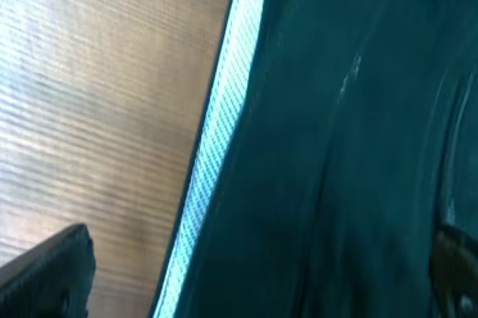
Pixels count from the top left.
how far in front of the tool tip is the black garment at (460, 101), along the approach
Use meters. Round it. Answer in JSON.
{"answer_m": 0.11}
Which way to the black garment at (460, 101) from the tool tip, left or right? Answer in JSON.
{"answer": "right"}
